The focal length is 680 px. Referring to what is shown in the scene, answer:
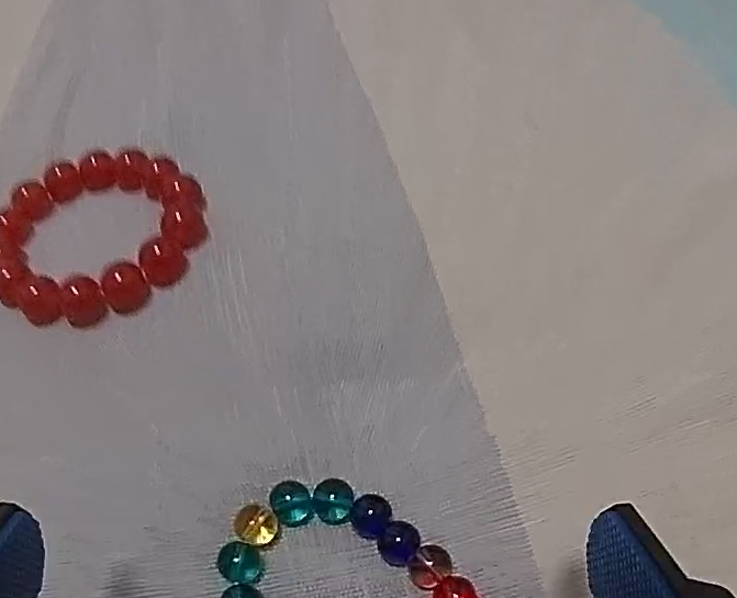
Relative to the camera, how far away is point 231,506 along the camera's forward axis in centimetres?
15.2

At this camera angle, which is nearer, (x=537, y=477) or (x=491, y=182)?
(x=537, y=477)

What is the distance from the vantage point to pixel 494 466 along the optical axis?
157 mm

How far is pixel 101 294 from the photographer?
18.4cm

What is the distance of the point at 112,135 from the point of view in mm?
234

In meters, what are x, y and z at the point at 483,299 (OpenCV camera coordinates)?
(0.032, 0.000, 0.186)

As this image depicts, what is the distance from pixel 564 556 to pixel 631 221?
0.110m

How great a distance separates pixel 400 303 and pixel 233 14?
182 millimetres

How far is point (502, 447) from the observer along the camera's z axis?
160mm

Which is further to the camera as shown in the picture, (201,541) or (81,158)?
(81,158)

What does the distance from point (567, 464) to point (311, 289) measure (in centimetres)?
8.4

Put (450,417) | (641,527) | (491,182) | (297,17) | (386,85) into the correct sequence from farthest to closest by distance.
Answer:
(297,17)
(386,85)
(491,182)
(450,417)
(641,527)

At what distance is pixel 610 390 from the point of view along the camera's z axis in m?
0.168

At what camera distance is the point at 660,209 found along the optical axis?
206 millimetres

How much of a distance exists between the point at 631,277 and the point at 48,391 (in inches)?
6.67

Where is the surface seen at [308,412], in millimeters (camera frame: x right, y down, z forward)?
(-15, 28, 167)

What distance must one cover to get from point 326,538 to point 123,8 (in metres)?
0.281

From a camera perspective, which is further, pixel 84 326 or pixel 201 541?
pixel 84 326

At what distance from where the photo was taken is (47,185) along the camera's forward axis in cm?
21.3

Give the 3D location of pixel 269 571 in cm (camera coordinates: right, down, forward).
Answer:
(-2.2, 6.1, 14.3)

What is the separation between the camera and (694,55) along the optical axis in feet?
0.865

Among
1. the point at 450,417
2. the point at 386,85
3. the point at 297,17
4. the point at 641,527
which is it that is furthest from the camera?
the point at 297,17

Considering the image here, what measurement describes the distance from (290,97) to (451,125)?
0.061m
